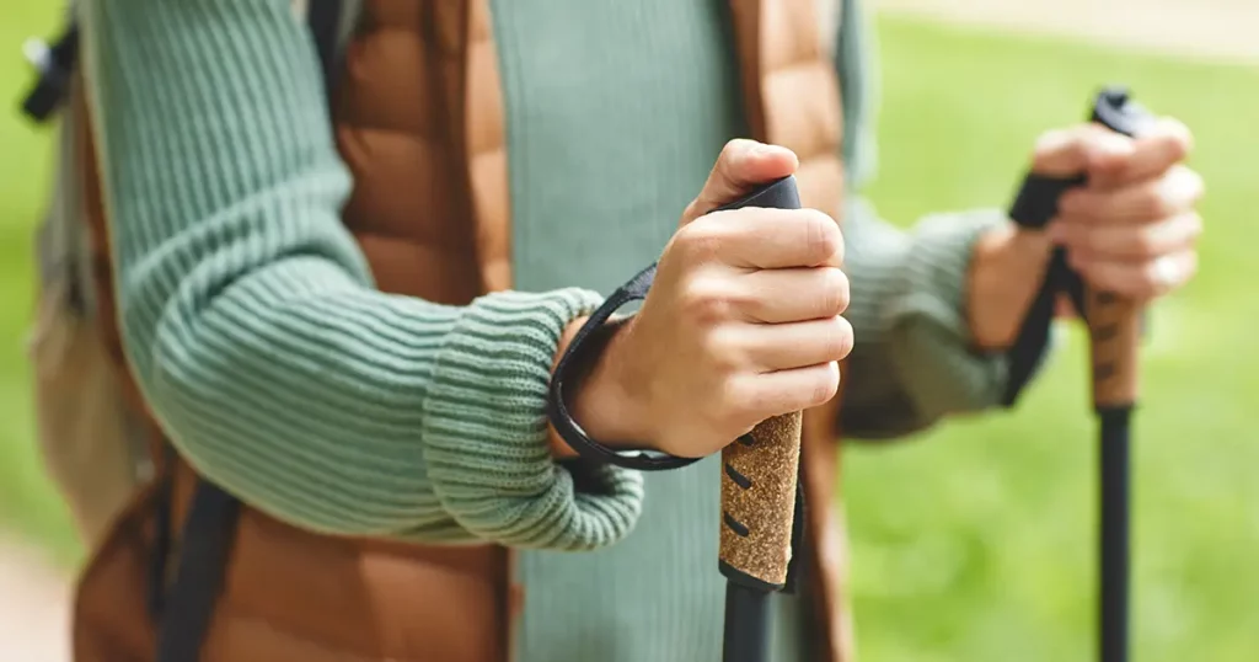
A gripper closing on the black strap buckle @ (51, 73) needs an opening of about 3 cm.
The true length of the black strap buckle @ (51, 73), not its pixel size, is 6 cm.
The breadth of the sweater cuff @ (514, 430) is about 12 cm.
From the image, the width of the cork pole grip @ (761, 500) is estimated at 3 cm.
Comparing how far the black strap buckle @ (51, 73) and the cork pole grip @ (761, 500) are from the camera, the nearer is the cork pole grip.
